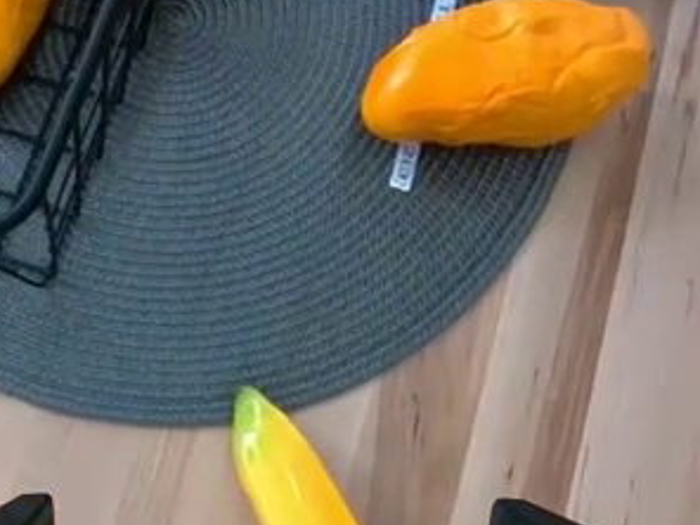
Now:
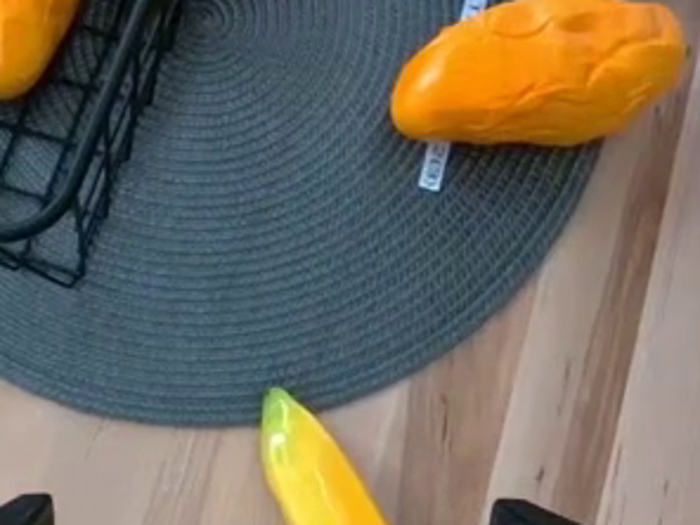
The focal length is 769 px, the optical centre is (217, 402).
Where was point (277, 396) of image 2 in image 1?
[249, 395]
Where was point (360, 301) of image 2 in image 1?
[332, 300]
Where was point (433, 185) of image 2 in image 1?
[404, 186]
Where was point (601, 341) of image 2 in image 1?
[569, 341]
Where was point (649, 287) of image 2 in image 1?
[615, 287]
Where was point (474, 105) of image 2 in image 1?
[444, 106]
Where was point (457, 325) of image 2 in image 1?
[428, 324]
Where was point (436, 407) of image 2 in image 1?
[407, 406]
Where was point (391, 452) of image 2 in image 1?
[362, 450]
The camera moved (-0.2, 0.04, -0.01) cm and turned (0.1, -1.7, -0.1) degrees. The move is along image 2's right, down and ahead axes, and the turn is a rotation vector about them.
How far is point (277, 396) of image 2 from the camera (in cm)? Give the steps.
Same point in image 1: (249, 395)
Lens distortion: small
Corrected for the turn = (249, 395) rotated by (-0.1, 1.7, 0.1) degrees = (272, 396)
Shift in x = 272 - 277 = -5 px, too small to triangulate
Depth by eye: about 30.3 cm
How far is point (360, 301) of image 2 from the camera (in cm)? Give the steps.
Same point in image 1: (332, 300)
Lens distortion: small
Corrected for the turn = (332, 300) rotated by (-0.1, 1.7, 0.1) degrees = (356, 301)
Shift in x = 356 - 360 = -4 px, too small to triangulate
Depth by eye: about 32.4 cm
